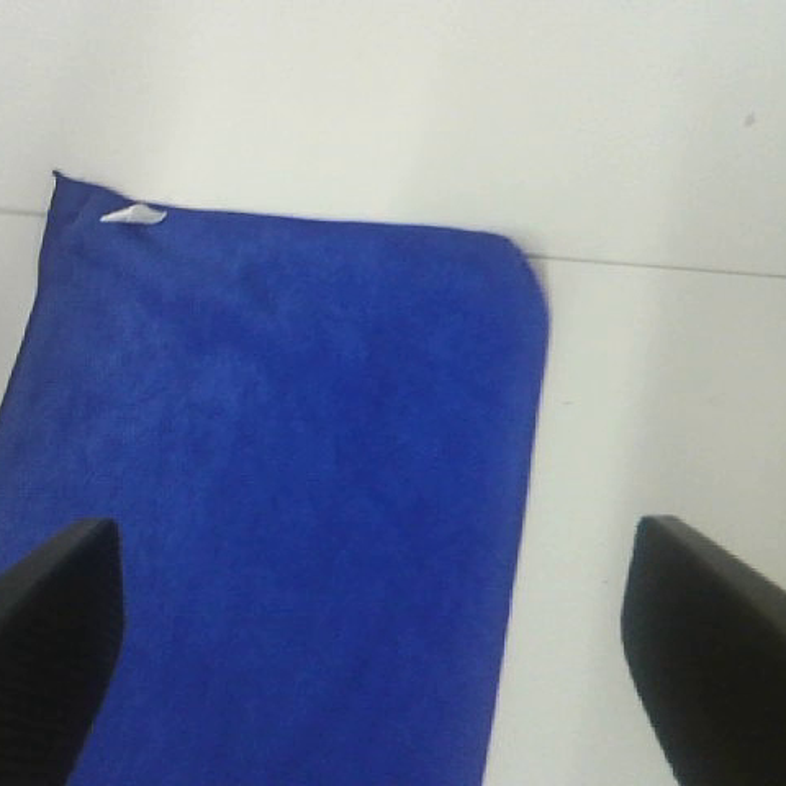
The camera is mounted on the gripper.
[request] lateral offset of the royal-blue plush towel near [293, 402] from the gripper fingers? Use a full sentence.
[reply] The left-right offset of the royal-blue plush towel near [293, 402] with respect to the end effector is 3.9 centimetres left.
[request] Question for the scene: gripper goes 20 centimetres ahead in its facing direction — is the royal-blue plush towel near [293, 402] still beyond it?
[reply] Yes
